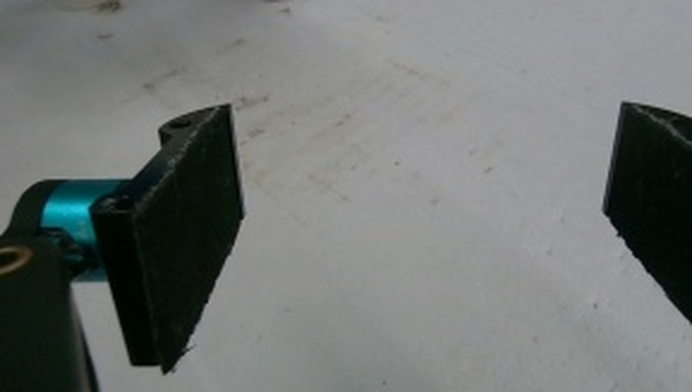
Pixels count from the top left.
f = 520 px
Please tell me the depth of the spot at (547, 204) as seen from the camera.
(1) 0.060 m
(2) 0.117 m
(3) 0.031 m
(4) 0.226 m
(4) 0.226 m
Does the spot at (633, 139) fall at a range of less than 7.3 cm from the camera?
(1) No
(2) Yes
(1) No
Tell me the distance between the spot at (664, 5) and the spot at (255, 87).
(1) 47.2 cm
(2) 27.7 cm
(2) 27.7 cm
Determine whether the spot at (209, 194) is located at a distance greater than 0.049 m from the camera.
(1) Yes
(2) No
(1) Yes
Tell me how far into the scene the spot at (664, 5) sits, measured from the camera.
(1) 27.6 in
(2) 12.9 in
(2) 12.9 in
